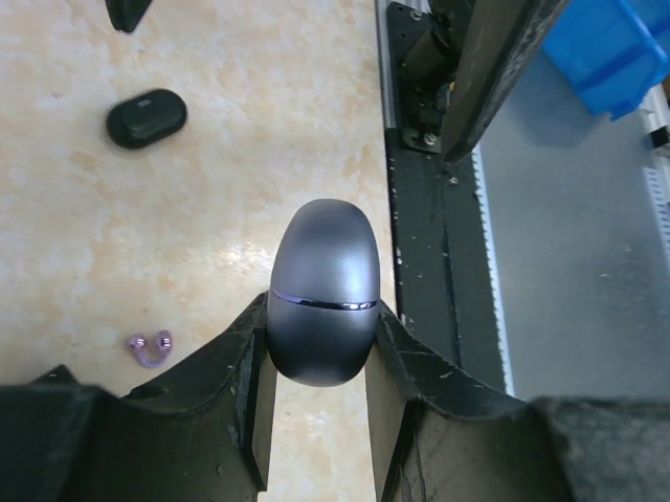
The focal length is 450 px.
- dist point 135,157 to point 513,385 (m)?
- Estimated: 0.414 metres.
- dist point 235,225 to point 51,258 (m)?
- Estimated: 0.137 metres.
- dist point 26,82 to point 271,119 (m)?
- Estimated: 0.199 metres.
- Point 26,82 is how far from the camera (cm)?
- It's about 33.5 centimetres away.
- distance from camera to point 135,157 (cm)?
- Estimated at 35.6 centimetres.
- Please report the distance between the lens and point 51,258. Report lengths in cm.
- That's 30.8 centimetres.
